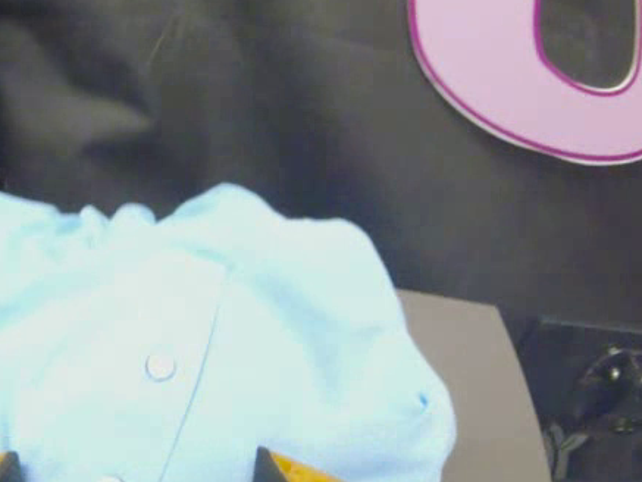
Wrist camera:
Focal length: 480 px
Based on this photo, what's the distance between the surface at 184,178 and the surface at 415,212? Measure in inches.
7.0in
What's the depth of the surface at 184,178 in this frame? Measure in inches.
13.7in
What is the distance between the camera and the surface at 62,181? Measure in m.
0.337m
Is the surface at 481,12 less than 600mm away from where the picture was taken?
yep
